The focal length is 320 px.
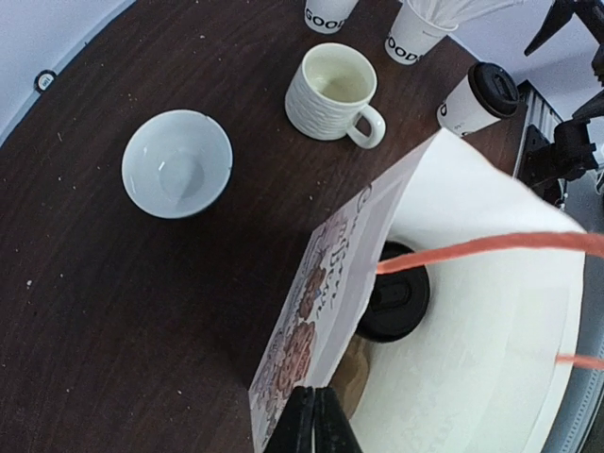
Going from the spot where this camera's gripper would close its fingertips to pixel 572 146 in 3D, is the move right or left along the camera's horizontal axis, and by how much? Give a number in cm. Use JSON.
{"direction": "right", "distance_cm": 40.0}

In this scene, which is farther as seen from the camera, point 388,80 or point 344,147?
point 388,80

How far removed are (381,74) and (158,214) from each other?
0.380 meters

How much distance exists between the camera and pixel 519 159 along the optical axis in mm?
486

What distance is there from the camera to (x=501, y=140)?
0.483 m

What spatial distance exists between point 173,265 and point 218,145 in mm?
143

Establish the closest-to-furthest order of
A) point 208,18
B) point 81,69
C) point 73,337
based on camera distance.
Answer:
point 73,337 → point 81,69 → point 208,18

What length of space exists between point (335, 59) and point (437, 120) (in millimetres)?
200

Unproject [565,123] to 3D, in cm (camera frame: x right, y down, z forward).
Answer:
(41.1, -18.1, 37.6)

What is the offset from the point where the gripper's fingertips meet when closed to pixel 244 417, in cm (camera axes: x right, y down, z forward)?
(-7.9, 16.2, 23.5)

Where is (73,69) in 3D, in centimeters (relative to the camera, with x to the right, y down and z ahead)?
(-35.2, -24.6, 33.6)

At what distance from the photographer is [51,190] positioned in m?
0.311

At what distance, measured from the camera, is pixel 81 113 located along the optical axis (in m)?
0.332

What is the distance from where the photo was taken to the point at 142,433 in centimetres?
29.7

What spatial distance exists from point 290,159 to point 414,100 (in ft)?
0.752

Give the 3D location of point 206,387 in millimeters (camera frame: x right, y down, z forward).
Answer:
(-120, 175, 325)

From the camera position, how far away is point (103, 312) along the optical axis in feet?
1.016

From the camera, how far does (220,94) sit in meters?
0.379

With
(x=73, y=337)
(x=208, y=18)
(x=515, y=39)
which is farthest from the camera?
(x=515, y=39)

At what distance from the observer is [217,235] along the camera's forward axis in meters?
0.354

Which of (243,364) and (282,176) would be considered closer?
(243,364)

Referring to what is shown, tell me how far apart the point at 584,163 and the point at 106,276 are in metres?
0.677

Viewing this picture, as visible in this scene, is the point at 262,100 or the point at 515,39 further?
the point at 515,39

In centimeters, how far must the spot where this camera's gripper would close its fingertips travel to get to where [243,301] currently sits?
26.9

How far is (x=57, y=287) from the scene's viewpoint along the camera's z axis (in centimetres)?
29.9

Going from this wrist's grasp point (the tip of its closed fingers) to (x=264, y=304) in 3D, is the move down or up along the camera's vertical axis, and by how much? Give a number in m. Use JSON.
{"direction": "down", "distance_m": 0.025}

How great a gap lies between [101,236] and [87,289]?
0.066 meters
